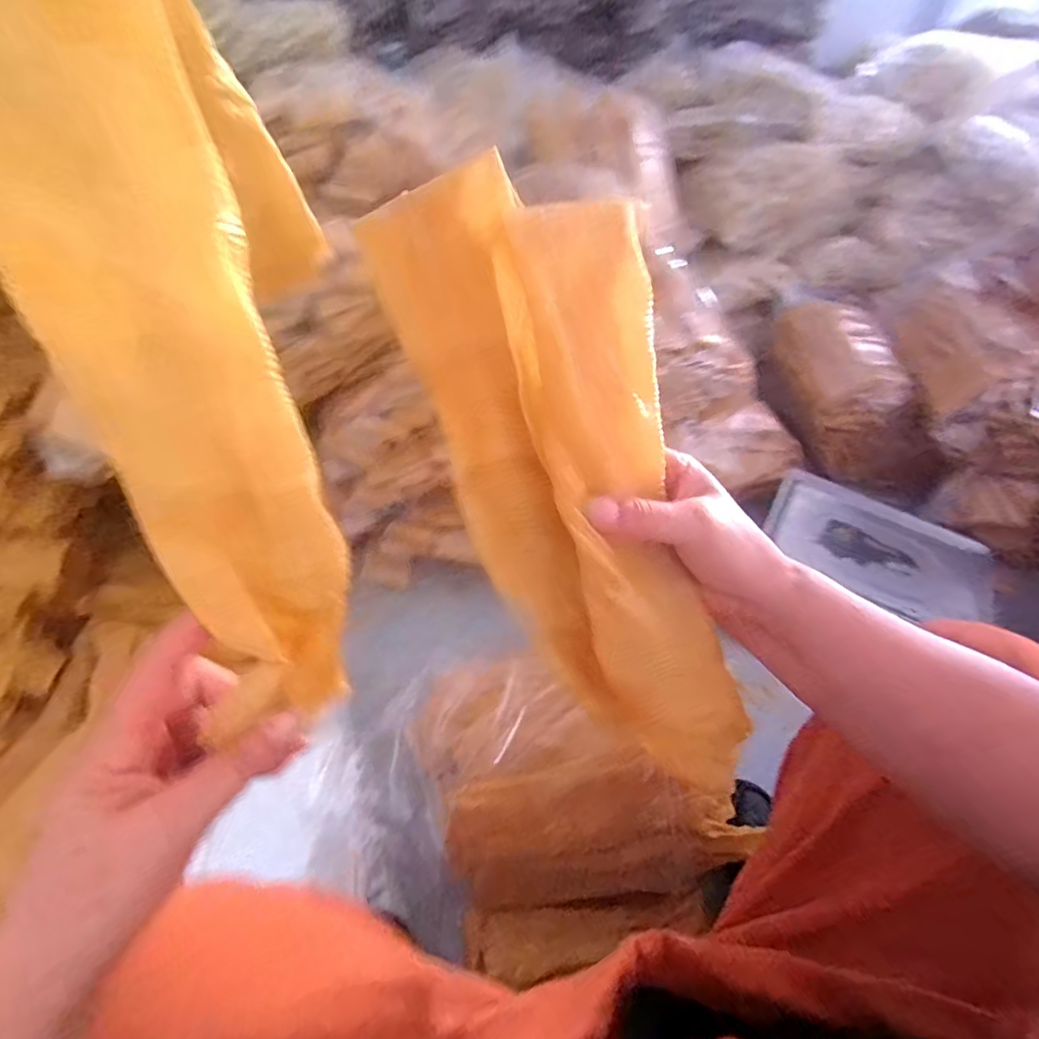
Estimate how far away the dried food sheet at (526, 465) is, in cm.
27.5
